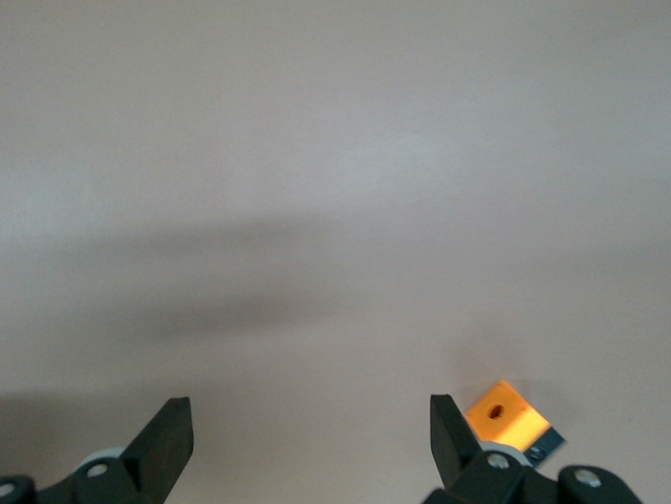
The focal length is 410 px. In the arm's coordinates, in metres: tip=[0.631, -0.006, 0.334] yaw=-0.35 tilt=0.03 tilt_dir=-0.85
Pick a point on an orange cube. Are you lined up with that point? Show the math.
Orange cube: pixel (503, 413)
Spot straight below the gripper: (318, 266)
Gap right in the image ≈ 0.221 m
Gap up in the image ≈ -0.177 m
Image right, in the arm's axes = (cos(yaw), sin(yaw)) = (cos(-0.35), sin(-0.35)) = (0.939, -0.343)
Image up, in the arm's axes = (-sin(yaw), cos(yaw)) = (0.343, 0.939)
Move = gap right * image right + gap up * image up = 0.221 * (0.939, -0.343) + (-0.177) * (0.343, 0.939) = (0.147, -0.242) m
New position = tip + move = (0.631, -0.006) + (0.147, -0.242) = (0.778, -0.248) m
Length of the move = sqrt(0.147^2 + (-0.242)^2) = 0.283 m
Lined up (within 0.02 m)? 0.283 >= 0.02, so no
